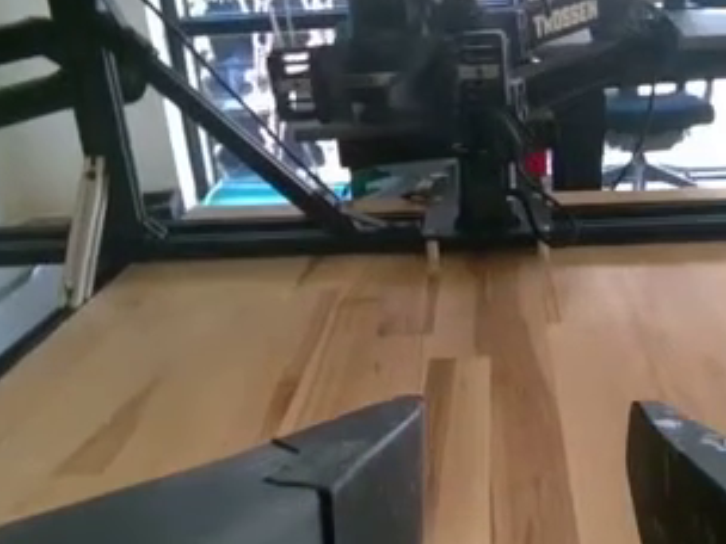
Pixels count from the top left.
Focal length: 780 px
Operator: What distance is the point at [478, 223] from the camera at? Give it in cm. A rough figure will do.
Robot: Somewhere near 75 cm.
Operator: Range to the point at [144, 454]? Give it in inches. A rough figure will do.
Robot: It's about 19 in away.
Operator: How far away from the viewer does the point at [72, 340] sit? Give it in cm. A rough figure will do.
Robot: Around 65 cm.
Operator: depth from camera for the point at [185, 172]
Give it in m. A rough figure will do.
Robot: 3.27 m, roughly.
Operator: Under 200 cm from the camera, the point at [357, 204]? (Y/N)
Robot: Y
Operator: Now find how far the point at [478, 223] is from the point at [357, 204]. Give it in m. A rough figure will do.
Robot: The distance is about 0.17 m.
